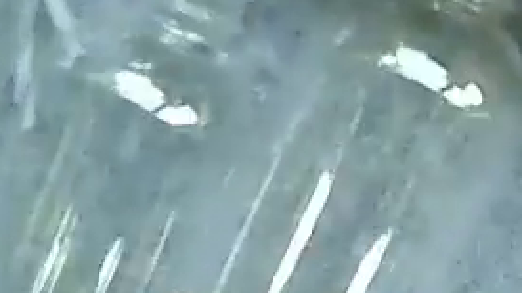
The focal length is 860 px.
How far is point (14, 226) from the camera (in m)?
0.180
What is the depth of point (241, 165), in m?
0.174
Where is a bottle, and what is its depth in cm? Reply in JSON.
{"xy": [387, 159], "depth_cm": 17.2}
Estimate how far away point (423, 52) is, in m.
0.167
